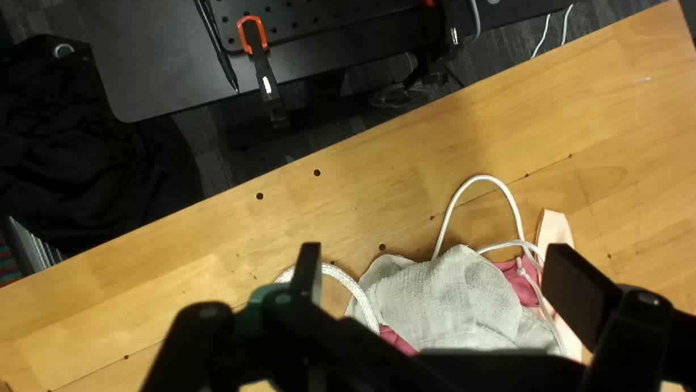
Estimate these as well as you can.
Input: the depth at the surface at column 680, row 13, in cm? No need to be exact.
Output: 57 cm
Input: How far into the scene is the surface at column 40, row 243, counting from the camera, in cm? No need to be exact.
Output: 139 cm
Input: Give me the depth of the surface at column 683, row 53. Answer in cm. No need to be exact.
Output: 58 cm
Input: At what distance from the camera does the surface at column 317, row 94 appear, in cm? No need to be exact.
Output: 101 cm
